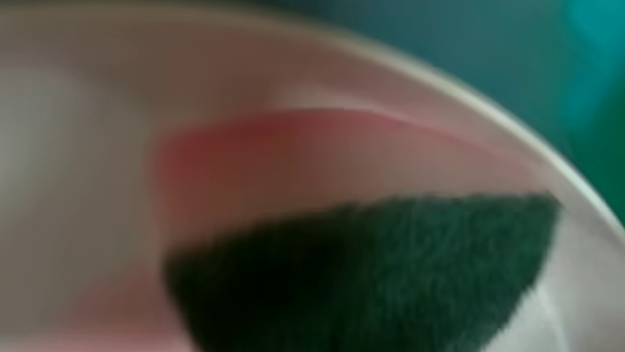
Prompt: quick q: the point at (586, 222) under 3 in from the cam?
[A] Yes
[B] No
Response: B

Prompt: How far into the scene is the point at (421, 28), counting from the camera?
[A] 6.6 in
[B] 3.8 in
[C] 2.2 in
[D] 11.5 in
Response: B

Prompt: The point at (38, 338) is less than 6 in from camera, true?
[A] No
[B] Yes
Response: B

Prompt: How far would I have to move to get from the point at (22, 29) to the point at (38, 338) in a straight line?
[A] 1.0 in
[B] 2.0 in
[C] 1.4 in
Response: B

